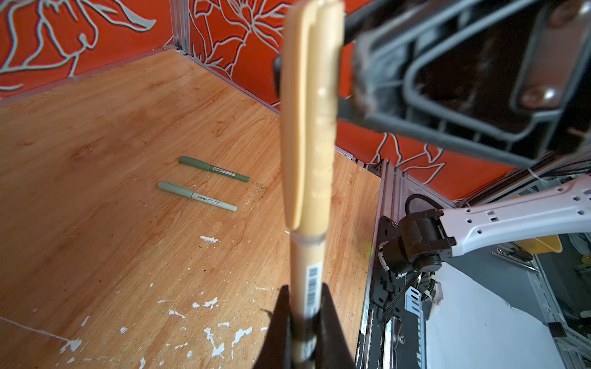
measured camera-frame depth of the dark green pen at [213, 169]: 41.7 cm
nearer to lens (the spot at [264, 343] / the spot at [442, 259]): the spot at [264, 343]
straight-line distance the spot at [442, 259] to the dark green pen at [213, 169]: 44.3 cm
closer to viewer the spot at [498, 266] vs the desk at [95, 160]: the desk at [95, 160]
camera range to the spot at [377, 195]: 56.1 cm
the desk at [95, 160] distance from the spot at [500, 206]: 66.7 cm
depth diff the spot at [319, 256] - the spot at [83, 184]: -26.6 cm
